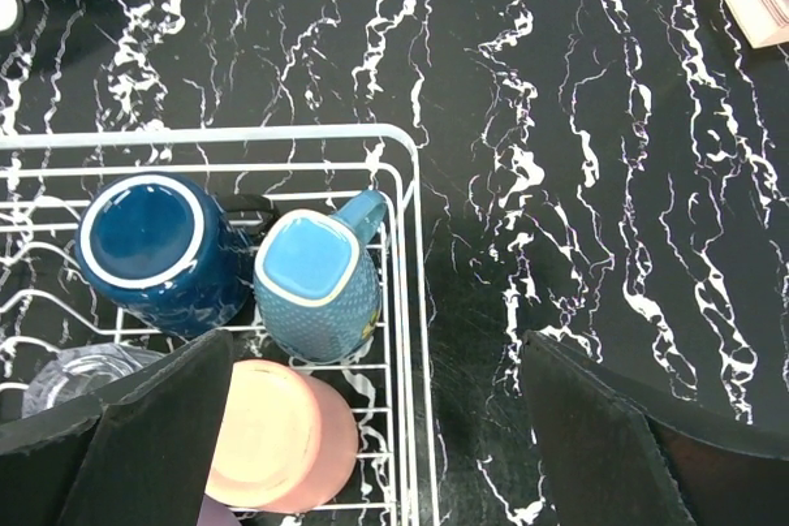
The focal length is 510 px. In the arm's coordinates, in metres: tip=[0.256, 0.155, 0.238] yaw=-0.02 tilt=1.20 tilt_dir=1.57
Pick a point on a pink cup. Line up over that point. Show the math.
Pink cup: at (277, 436)
Going straight down, the gripper lands at: (389, 406)
Offset right in the image: about -0.044 m
Offset up in the image: about -0.024 m
Image right, in the arm's axes = (cos(yaw), sin(yaw)) = (cos(-0.02), sin(-0.02)) = (1.000, -0.020)
Image up, in the arm's axes = (-sin(yaw), cos(yaw)) = (0.020, 1.000)
Move = offset right * image right + offset up * image up = -0.044 * (1.000, -0.020) + (-0.024) * (0.020, 1.000) = (-0.044, -0.023) m
New position = tip + move = (0.256, 0.155) + (-0.044, -0.023) = (0.212, 0.132) m
Length of the move = sqrt((-0.044)^2 + (-0.023)^2) = 0.050 m
Lined up before moving (within 0.02 m)? 0.050 >= 0.02, so no
